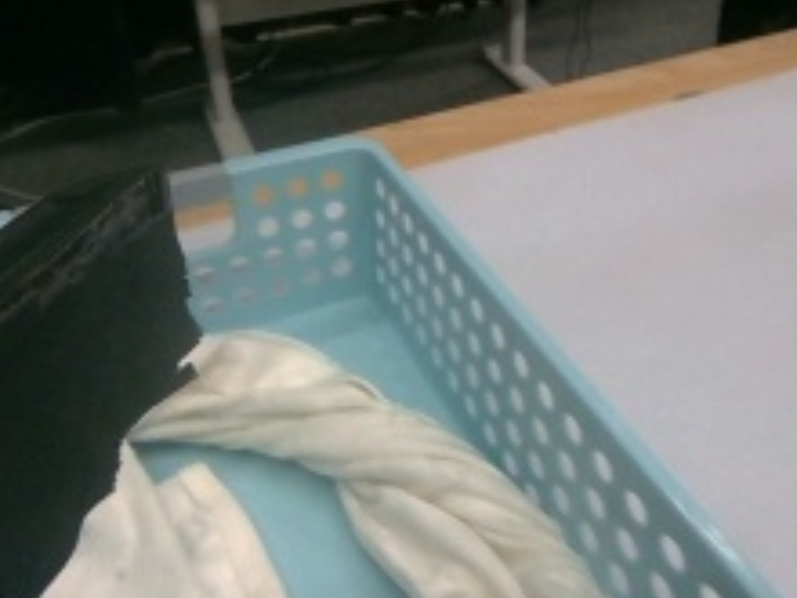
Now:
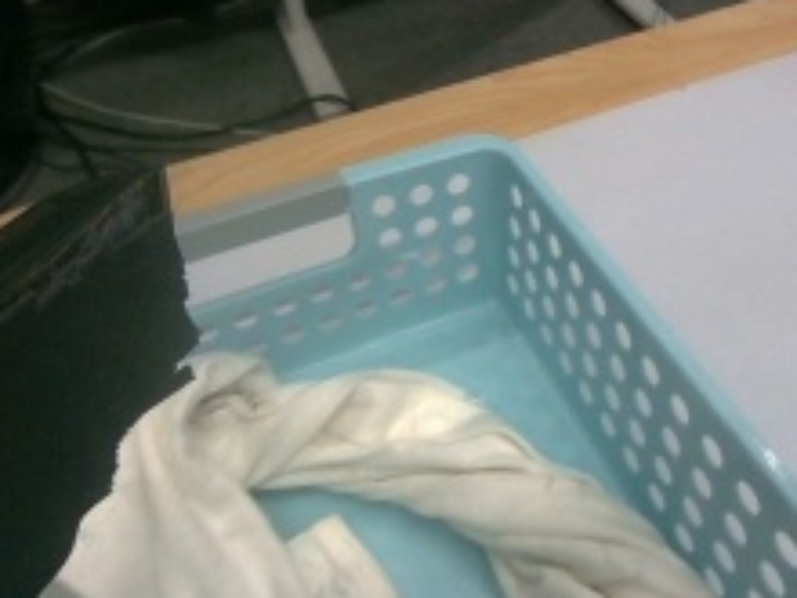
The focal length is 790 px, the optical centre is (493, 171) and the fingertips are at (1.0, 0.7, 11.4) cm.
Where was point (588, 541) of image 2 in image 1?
[420, 458]
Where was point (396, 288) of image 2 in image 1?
[274, 276]
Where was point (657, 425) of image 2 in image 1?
[506, 389]
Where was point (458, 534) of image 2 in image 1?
[311, 471]
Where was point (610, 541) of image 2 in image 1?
[439, 458]
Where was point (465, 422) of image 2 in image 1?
[325, 378]
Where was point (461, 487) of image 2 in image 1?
[314, 427]
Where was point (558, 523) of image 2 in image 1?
[396, 446]
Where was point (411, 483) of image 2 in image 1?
[269, 429]
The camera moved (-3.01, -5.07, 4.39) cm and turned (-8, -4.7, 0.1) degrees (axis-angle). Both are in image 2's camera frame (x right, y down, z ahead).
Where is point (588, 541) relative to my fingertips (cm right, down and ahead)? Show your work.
Match in image 1: (420, 458)
Lens distortion: small
With the camera's turn undone = (420, 458) rotated by (8, 4.7, -0.1) degrees = (487, 338)
Shift in y = 338 − 541 = -203 px
Pixels from centre = 338 − 171 = 167 px
Depth = (focal length × move down − pixels from centre × move ahead) / shift = (790 × (-5.07) − 167 × 4.39) / (-203) = (-4005.3 − 733.13) / (-203) = -4738.43 / (-203) = 23.3 cm
Right of the camera = (x − centre x) × depth / focal length = (588 − 493) × 23.3 / 790 = 2.8 cm
Down from the camera = (y − centre y) × depth / focal length = (541 − 171) × 23.3 / 790 = 10.9 cm
Offset = (right, down, depth) − fingertips = (2.8, 10.9, 23.3) − (1.0, 0.7, 11.4) = (1.8, 10.2, 11.9) cm
Is that point where the fingertips would close? no
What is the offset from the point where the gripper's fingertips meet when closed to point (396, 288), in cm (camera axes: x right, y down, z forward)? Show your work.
Match in image 1: (274, 276)
Lens distortion: small
With the camera's turn undone = (274, 276) rotated by (8, 4.7, -0.1) degrees = (344, 164)
Shift in y = 164 − 288 = -124 px
Pixels from centre = 164 − 171 = -7 px
Depth = (focal length × move down − pixels from centre × move ahead) / shift = (790 × (-5.07) − (-7) × 4.39) / (-124) = (-4005.3 − (-30.73)) / (-124) = -3974.57 / (-124) = 32.1 cm
Right of the camera = (x − centre x) × depth / focal length = (396 − 493) × 32.1 / 790 = -3.9 cm
Down from the camera = (y − centre y) × depth / focal length = (288 − 171) × 32.1 / 790 = 4.8 cm
Offset = (right, down, depth) − fingertips = (-3.9, 4.8, 32.1) − (1.0, 0.7, 11.4) = (-4.9, 4.1, 20.7) cm
Is that point where the fingertips would close? no
